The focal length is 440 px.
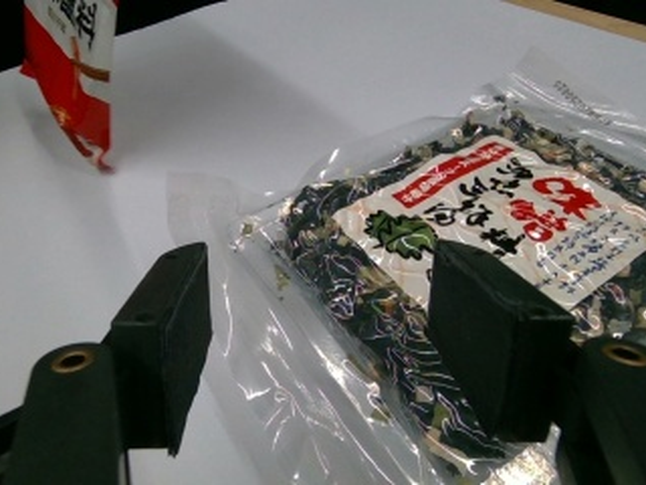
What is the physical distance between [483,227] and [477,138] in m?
0.075

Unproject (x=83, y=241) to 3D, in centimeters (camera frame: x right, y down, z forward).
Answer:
(-13.9, -0.1, 24.4)

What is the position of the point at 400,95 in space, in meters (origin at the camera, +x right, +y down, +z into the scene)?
(0.056, -0.107, 0.327)

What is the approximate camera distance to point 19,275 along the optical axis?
229mm

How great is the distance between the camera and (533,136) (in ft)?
0.876

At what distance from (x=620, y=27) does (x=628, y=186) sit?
244mm

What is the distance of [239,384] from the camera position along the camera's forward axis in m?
0.181

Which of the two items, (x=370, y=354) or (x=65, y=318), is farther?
(x=65, y=318)

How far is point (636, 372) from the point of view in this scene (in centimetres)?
6.5

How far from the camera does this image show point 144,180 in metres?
0.278

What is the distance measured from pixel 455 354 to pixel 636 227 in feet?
0.554

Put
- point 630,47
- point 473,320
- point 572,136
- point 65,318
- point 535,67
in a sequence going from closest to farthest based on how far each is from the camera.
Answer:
point 473,320
point 65,318
point 572,136
point 535,67
point 630,47

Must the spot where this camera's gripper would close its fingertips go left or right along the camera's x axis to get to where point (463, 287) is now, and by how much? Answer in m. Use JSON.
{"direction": "right", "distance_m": 0.028}

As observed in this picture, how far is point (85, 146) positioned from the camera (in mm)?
284

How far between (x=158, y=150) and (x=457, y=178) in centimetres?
19.8

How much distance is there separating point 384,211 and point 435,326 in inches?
5.01

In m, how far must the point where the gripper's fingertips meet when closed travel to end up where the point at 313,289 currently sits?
0.090

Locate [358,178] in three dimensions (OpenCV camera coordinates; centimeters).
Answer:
(1.8, -3.4, 23.8)

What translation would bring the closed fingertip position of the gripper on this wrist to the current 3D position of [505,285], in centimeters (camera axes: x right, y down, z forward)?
(3.4, 0.1, -3.2)

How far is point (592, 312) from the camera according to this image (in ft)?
0.604

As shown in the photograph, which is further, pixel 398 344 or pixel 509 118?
pixel 509 118

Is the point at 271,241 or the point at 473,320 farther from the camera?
the point at 271,241

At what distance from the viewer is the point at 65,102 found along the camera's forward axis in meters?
0.281

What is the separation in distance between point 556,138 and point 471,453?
0.188 meters

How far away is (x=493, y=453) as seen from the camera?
152mm

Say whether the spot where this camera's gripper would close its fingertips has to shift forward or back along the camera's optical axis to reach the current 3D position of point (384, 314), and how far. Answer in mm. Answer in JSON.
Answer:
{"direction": "forward", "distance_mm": 73}

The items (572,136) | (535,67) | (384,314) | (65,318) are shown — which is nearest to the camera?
(384,314)
